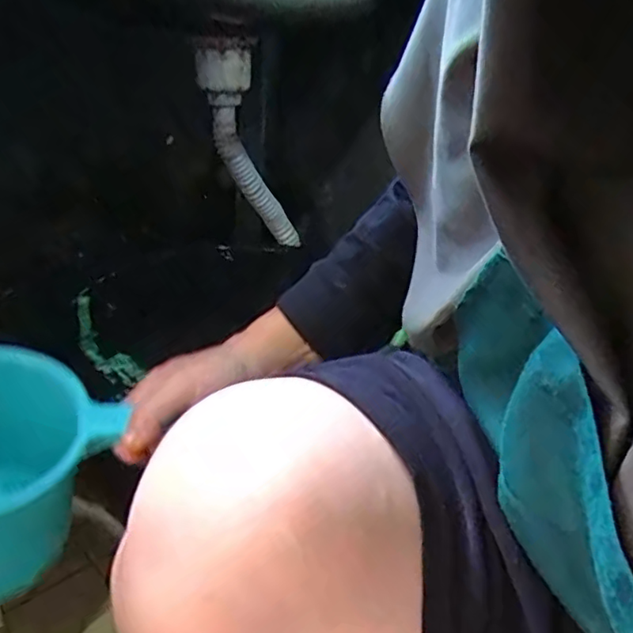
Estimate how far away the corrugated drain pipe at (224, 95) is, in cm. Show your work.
Endpoints: (235, 37), (280, 245)
Real size ≈ 30.8 cm
Size in the image = √((280 − 235)² + (245 − 37)²) = 213 px
Focal length ≈ 600 px
Distance = focal length × real size ÷ size in the image = 600 × 30.8 ÷ 213 = 86.8 cm
